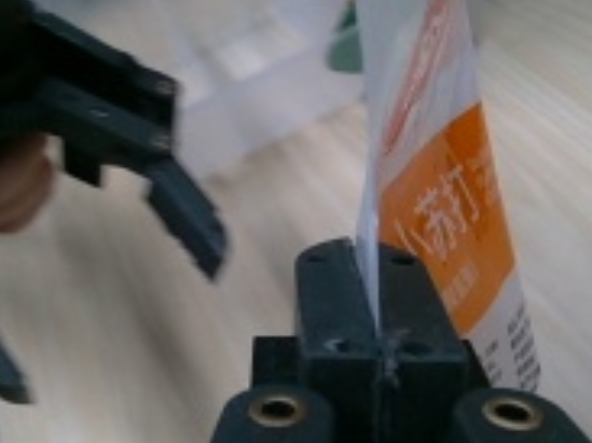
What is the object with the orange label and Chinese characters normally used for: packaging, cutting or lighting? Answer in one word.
Packaging
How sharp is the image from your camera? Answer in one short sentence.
The image is rather blurry and low in detail.
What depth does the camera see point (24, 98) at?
Around 23.1 centimeters.
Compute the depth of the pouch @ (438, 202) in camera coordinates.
About 12.7 centimeters.
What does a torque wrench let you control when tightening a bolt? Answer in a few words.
How much torque is applied
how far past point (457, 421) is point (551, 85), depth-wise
Around 30.0 centimeters, I think.
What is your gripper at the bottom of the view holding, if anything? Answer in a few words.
A white and orange plastic packet
